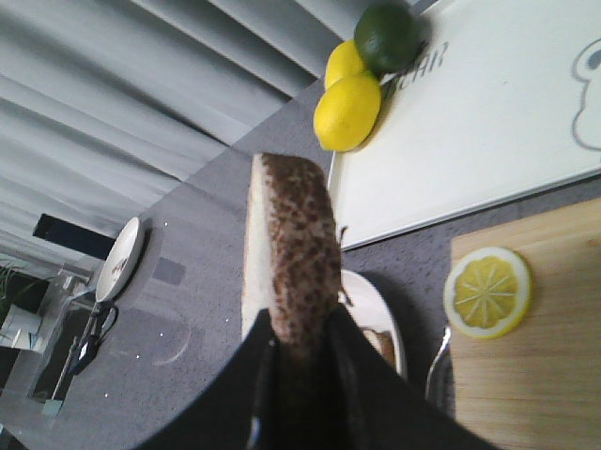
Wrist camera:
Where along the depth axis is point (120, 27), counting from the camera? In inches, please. Roughly 26.0 inches from the viewpoint.
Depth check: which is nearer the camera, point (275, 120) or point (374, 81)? Point (374, 81) is in front.
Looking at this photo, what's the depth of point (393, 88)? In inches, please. Depth: 19.5 inches.
